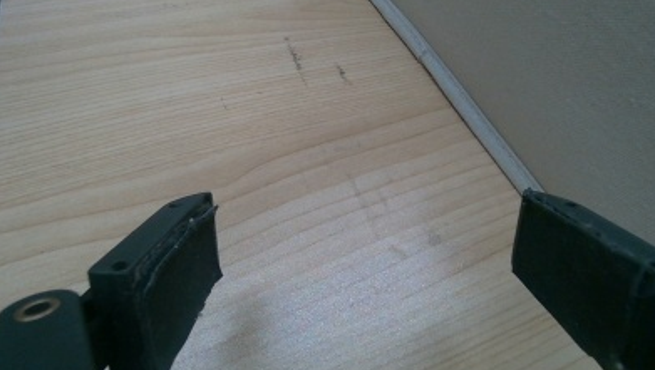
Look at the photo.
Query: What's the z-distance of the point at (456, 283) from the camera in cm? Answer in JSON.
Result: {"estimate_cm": 13.5}
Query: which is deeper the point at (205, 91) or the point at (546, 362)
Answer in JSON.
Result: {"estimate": "point at (205, 91)"}
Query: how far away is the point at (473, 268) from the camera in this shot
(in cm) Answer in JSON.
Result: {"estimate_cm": 13.9}
